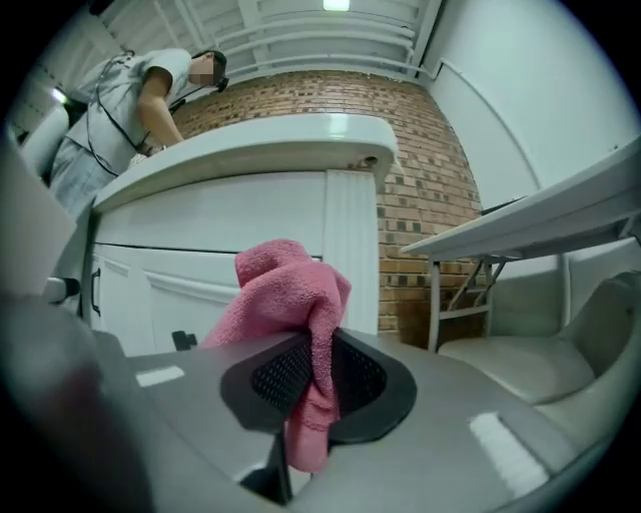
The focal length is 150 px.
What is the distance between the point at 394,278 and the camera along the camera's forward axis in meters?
0.590

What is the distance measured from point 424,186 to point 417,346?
0.765 meters

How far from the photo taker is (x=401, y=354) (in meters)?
0.063

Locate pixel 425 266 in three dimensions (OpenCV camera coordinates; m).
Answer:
(0.454, 0.052, 0.589)

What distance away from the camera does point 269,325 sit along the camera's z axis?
0.095 m

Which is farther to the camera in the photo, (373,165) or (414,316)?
(414,316)

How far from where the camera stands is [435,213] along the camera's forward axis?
62.9 cm

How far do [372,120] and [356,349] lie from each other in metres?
0.189

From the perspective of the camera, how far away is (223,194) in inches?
5.91

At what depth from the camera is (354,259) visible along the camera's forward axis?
0.130 m

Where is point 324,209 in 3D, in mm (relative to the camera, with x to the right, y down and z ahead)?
(2, -42, 139)

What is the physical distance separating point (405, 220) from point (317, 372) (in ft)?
2.297

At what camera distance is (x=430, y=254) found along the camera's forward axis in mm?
464

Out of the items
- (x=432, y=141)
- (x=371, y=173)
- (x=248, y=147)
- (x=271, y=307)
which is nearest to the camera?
(x=271, y=307)

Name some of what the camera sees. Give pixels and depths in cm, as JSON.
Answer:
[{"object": "white post", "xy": [352, 251], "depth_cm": 13.1}, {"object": "pink cloth", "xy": [291, 301], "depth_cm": 9.7}]

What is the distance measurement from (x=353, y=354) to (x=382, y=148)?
15.9 cm

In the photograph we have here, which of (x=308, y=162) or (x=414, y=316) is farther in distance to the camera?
(x=414, y=316)

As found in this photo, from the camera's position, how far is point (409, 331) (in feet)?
1.788
